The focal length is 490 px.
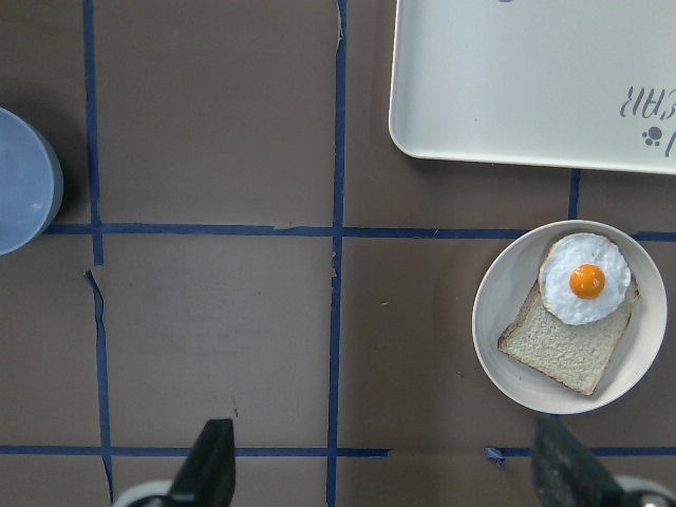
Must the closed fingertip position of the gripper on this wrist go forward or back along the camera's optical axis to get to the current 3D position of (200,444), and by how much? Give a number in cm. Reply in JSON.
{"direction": "back", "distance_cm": 3.1}

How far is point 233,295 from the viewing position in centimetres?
49.9

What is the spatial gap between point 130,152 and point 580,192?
1.477ft

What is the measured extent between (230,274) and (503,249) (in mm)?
279

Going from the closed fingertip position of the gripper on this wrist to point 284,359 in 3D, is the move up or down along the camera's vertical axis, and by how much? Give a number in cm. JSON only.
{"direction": "down", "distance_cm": 5.1}

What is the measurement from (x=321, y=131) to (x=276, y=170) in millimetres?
59

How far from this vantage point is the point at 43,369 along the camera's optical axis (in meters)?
0.503

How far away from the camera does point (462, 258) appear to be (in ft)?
1.646

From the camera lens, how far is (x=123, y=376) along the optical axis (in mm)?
507

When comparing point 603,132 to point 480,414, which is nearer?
point 603,132

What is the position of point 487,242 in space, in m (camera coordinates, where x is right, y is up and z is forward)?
(0.150, 0.013, 0.500)

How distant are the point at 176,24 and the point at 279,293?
276 mm

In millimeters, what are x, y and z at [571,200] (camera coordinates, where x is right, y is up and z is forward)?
(235, 56, 498)

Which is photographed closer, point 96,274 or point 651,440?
point 96,274

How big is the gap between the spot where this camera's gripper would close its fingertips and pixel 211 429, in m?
0.054

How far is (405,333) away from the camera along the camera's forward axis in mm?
510

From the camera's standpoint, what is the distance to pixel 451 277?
504mm

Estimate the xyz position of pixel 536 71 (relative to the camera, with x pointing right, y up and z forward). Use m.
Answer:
(0.191, 0.180, 0.479)

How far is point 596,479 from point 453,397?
42.7 cm

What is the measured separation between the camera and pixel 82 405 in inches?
20.06

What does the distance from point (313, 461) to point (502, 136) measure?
39.0cm

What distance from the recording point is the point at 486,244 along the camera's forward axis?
50.1cm

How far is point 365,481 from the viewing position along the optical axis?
531 mm

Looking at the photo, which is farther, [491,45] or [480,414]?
[480,414]

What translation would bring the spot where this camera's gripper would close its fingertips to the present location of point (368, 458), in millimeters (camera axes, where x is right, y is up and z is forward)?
(17, -162, 368)
